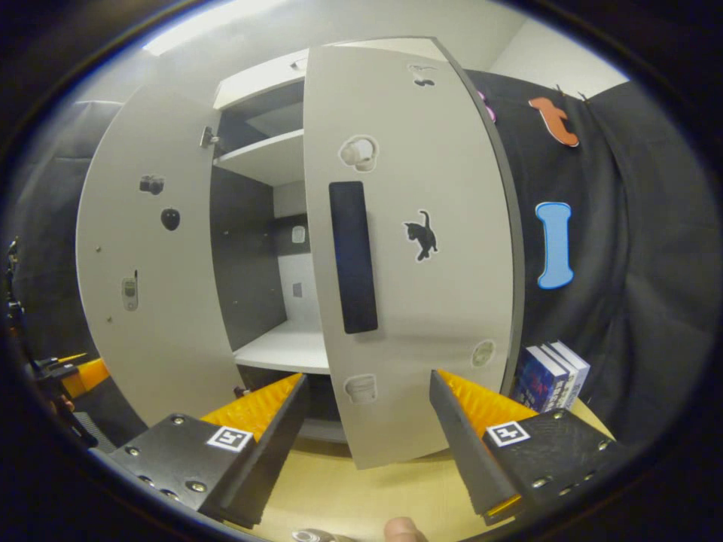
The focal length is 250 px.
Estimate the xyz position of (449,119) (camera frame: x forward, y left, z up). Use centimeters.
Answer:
(27.3, -12.7, 25.5)

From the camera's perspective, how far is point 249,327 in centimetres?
48.4

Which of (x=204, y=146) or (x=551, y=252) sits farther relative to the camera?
(x=551, y=252)

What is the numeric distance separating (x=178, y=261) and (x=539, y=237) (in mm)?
893

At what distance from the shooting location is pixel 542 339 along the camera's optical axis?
2.047ft

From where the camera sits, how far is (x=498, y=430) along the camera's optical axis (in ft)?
0.20

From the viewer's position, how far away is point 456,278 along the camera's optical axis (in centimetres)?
29.3

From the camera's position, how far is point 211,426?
64 millimetres

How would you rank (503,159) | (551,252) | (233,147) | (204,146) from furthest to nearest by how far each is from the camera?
(551,252) → (233,147) → (204,146) → (503,159)

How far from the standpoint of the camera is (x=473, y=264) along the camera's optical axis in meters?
0.29

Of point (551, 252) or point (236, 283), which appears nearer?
point (236, 283)

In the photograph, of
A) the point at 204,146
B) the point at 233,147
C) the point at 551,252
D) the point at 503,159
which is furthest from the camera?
the point at 551,252

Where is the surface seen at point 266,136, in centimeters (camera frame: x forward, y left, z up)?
(53.0, 26.0, 41.8)

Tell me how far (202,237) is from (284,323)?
0.36 meters

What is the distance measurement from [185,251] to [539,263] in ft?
2.91

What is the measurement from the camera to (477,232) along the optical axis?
29.2 cm

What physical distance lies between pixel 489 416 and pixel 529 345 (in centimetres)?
77.9

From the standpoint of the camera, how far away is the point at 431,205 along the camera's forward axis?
0.29 m

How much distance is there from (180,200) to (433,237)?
15.66 inches

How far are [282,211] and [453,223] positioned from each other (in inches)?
18.73

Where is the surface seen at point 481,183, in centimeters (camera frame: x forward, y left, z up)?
(28.2, -16.3, 13.7)

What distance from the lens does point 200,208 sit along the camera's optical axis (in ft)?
1.16

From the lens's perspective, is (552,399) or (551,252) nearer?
(552,399)
